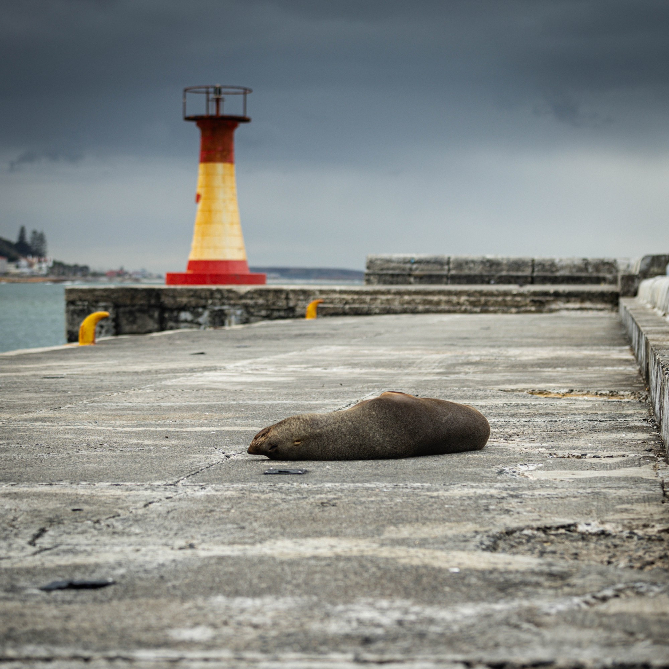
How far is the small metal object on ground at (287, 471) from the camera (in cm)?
596.1
